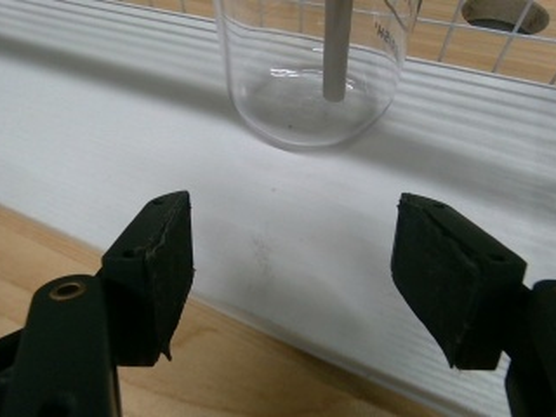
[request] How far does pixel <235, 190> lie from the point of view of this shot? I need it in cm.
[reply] roughly 15.1 centimetres
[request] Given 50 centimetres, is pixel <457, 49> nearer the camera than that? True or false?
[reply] true
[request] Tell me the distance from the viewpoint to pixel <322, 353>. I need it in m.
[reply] roughly 0.121 metres
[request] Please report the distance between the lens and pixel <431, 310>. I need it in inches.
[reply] roughly 3.3 inches
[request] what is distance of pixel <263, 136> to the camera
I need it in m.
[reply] roughly 0.167 metres
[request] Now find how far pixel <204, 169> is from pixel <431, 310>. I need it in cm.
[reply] roughly 10.6 centimetres
